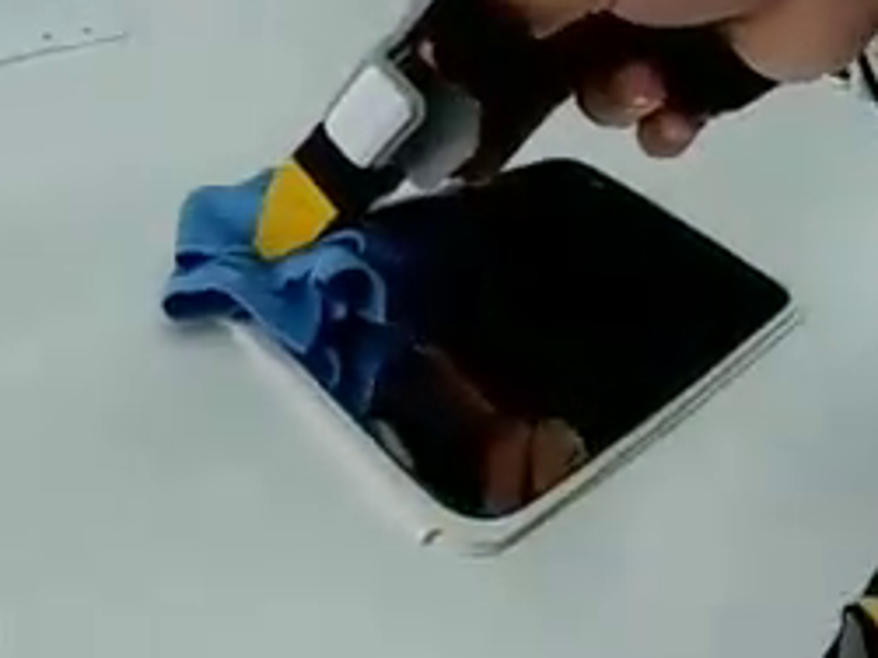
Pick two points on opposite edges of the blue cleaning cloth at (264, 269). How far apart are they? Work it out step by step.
Real size ≈ 10.0 cm
Opposite edges: (180, 224), (405, 345)
Size in pixels = sqrt((405 - 180)^2 + (345 - 224)^2) = 255 px
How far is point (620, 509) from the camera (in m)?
0.236
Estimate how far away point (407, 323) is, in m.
0.297
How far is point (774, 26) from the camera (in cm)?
18.2
